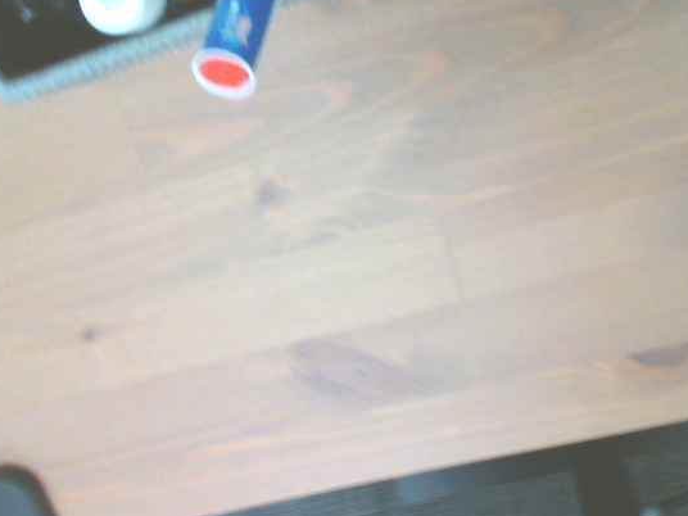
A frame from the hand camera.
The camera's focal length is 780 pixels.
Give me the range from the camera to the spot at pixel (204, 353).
14.6 inches
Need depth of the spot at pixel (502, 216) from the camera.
13.2 inches
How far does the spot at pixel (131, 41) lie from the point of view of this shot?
9.9 inches
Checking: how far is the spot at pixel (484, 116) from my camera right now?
12.6 inches
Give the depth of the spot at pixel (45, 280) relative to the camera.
14.4 inches
